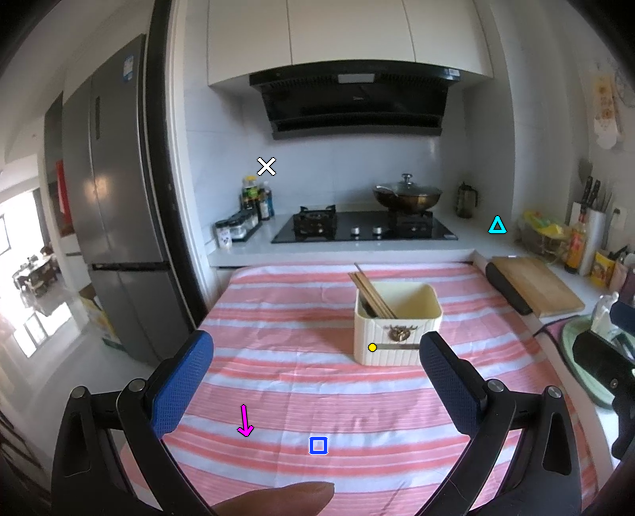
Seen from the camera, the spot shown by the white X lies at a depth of 1298 mm.
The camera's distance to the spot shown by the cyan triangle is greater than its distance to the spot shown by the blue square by 582 mm.
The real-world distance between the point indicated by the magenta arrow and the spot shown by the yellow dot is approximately 279 mm.
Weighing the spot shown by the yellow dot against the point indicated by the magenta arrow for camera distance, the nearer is the point indicated by the magenta arrow.
